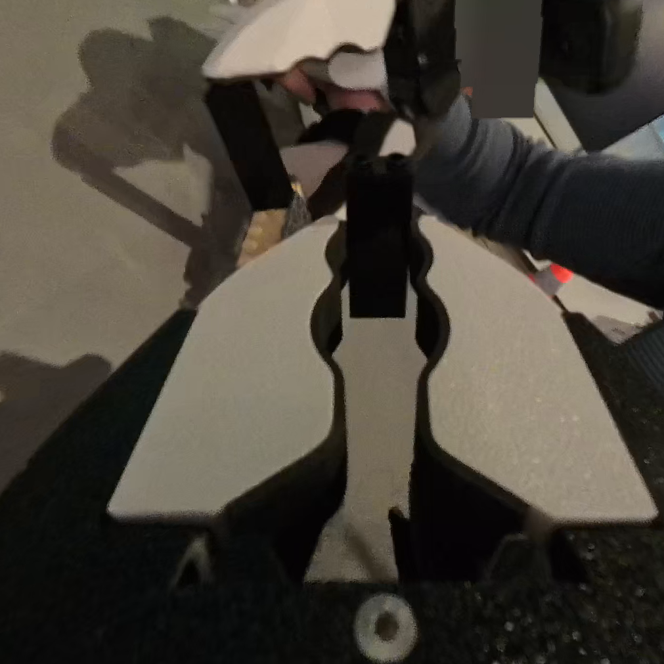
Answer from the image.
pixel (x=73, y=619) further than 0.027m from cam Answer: yep
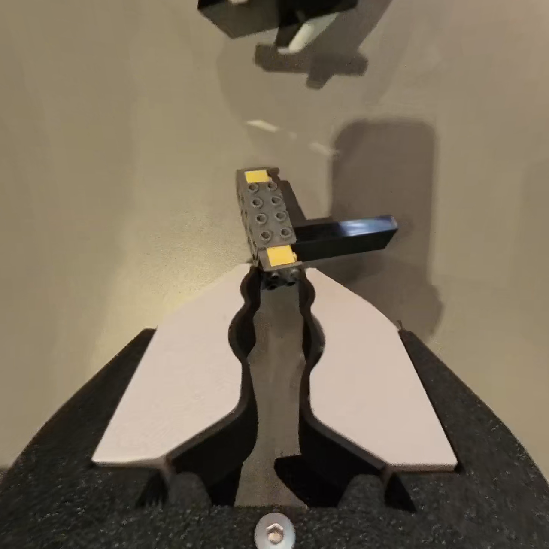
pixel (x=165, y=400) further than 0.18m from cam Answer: nope
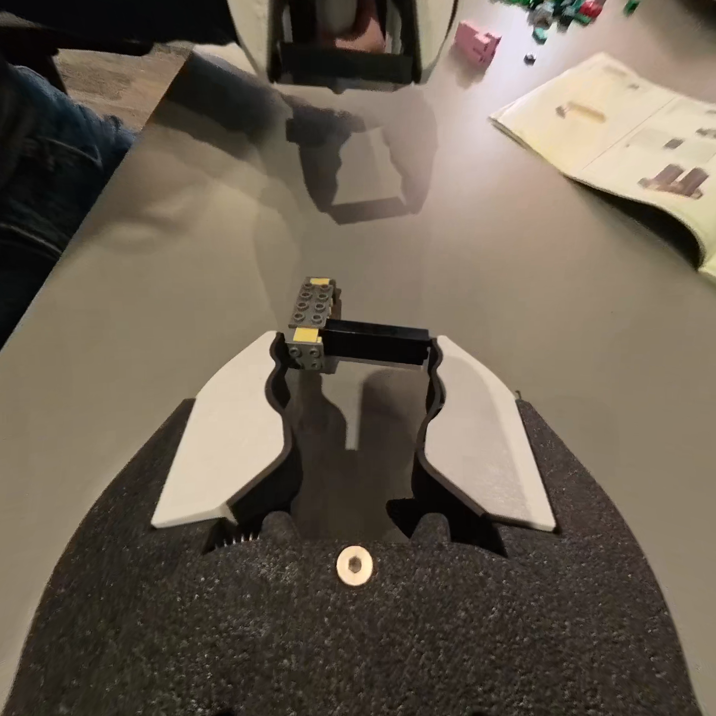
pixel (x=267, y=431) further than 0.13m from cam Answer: nope
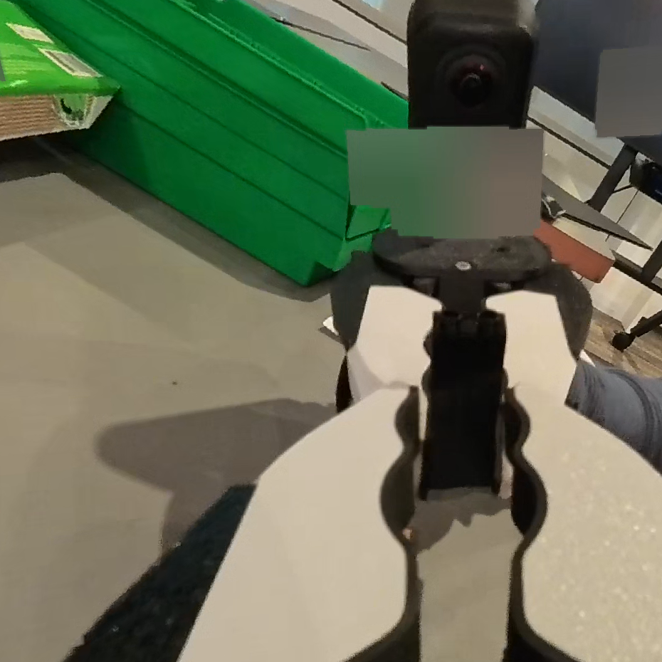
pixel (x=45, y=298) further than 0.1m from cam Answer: yep
